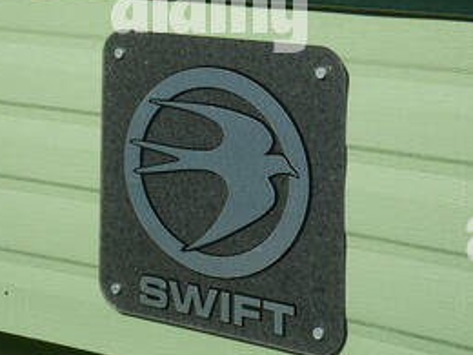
Is the breadth of the metal badge plaque smaller than 2 feet? yes
What distance separates the metal badge plaque from the camera? (in feet) 6.4 feet or so.
